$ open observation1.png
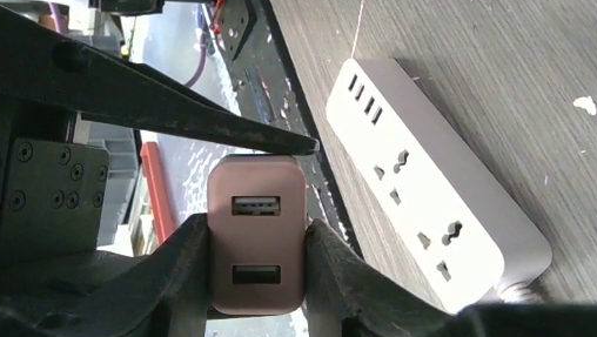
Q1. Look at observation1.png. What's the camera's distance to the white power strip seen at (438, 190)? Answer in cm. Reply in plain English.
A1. 25.4cm or so.

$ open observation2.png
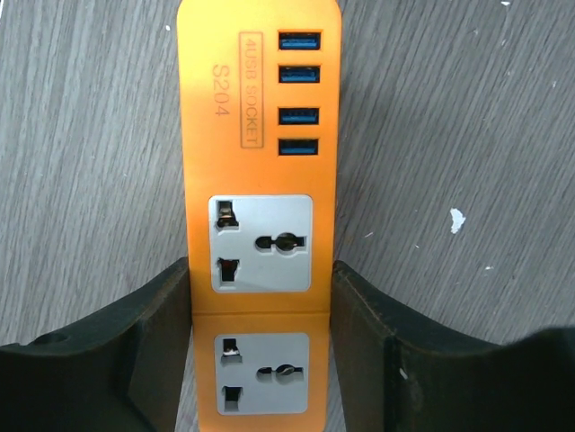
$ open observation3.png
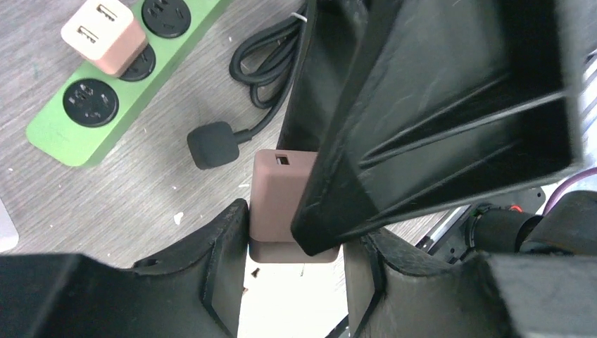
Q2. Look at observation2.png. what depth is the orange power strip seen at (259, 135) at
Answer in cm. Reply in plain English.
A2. 11.9cm, roughly.

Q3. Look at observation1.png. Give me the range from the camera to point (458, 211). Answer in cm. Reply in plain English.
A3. It's 24.3cm away.

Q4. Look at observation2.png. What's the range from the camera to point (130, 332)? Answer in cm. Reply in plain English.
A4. Close to 7.9cm.

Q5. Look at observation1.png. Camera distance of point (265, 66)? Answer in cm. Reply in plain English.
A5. Looks like 48.9cm.

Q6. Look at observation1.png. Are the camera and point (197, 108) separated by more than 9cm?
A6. Yes.

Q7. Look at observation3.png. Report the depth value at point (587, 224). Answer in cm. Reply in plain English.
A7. 23.6cm or so.

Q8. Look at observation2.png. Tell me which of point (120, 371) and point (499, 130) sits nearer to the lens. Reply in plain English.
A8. Point (120, 371) is nearer.

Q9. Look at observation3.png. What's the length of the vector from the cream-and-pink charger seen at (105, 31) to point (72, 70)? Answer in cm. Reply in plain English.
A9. Roughly 9.0cm.

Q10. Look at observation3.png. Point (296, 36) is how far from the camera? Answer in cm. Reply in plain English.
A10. Depth: 27.6cm.

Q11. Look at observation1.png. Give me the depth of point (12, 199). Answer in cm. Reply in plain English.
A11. It's 14.3cm away.

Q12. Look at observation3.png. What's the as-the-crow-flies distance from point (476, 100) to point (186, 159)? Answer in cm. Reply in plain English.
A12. 25.0cm

